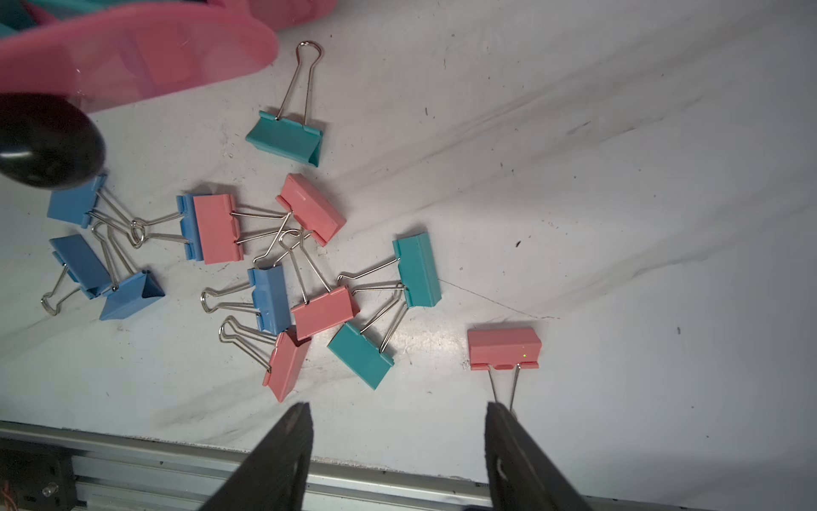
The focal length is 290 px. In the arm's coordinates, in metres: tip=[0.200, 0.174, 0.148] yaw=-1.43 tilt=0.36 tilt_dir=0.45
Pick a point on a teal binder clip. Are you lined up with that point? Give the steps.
Teal binder clip: pixel (282, 137)
Spot straight below the gripper: (419, 307)
Gap right in the picture ≈ -0.101 m
Gap up in the picture ≈ 0.116 m
Picture right, in the arm's axes = (cos(yaw), sin(yaw)) = (cos(-1.43), sin(-1.43)) = (0.140, -0.990)
Picture up, in the arm's axes = (-sin(yaw), cos(yaw)) = (0.990, 0.140)
Move = gap right × picture right + gap up × picture up = -0.101 × (0.140, -0.990) + 0.116 × (0.990, 0.140) = (0.101, 0.116) m
New position = tip + move = (0.200, 0.174) + (0.101, 0.116) = (0.301, 0.290) m
Distance to move = √(0.101² + 0.116²) = 0.154 m
Lined up (within 0.02 m)? 0.154 ≥ 0.02, so no
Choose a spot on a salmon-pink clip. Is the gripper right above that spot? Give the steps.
Salmon-pink clip: pixel (321, 313)
Spot straight below the gripper: (419, 307)
Gap right in the picture ≈ -0.075 m
Gap up in the picture ≈ -0.007 m
Picture right, in the arm's axes = (cos(yaw), sin(yaw)) = (cos(-1.43), sin(-1.43)) = (0.140, -0.990)
Picture up, in the arm's axes = (-sin(yaw), cos(yaw)) = (0.990, 0.140)
Move = gap right × picture right + gap up × picture up = -0.075 × (0.140, -0.990) + (-0.007) × (0.990, 0.140) = (-0.017, 0.073) m
New position = tip + move = (0.200, 0.174) + (-0.017, 0.073) = (0.183, 0.247) m
Distance to move = √((-0.017)² + 0.073²) = 0.075 m
Lined up (within 0.02 m)? 0.075 ≥ 0.02, so no
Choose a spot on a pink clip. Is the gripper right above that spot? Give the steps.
Pink clip: pixel (302, 199)
Spot straight below the gripper: (419, 307)
Gap right in the picture ≈ -0.086 m
Gap up in the picture ≈ 0.074 m
Picture right, in the arm's axes = (cos(yaw), sin(yaw)) = (cos(-1.43), sin(-1.43)) = (0.140, -0.990)
Picture up, in the arm's axes = (-sin(yaw), cos(yaw)) = (0.990, 0.140)
Move = gap right × picture right + gap up × picture up = -0.086 × (0.140, -0.990) + 0.074 × (0.990, 0.140) = (0.061, 0.096) m
New position = tip + move = (0.200, 0.174) + (0.061, 0.096) = (0.261, 0.270) m
Distance to move = √(0.061² + 0.096²) = 0.114 m
Lined up (within 0.02 m)? 0.114 ≥ 0.02, so no
